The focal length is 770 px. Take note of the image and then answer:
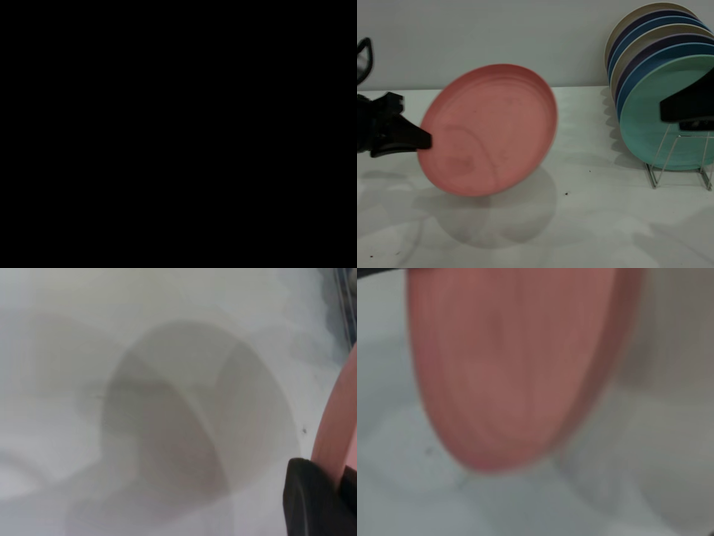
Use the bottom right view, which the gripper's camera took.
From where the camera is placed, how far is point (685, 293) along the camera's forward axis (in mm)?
437

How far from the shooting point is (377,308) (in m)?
0.647

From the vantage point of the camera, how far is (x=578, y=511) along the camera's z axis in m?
0.432

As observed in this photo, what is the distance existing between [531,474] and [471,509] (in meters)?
0.051

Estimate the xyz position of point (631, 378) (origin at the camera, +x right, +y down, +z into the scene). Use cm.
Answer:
(5.5, -1.3, 44.1)

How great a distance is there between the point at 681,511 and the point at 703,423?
0.154 feet

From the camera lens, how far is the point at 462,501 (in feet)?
1.631

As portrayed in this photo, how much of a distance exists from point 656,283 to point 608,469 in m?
0.116

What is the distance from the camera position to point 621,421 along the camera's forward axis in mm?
435

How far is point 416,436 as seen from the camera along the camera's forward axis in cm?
55.2

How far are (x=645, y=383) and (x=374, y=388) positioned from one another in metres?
0.258

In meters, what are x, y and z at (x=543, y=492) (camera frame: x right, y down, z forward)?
(0.004, 0.054, 0.455)

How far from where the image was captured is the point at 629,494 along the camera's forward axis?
413mm

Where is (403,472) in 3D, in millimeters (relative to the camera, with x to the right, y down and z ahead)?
(-94, 50, 548)

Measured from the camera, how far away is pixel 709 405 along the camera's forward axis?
40.0cm

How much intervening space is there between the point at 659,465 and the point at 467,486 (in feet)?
0.476

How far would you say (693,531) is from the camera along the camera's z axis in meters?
0.380

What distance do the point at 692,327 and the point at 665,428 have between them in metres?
0.060
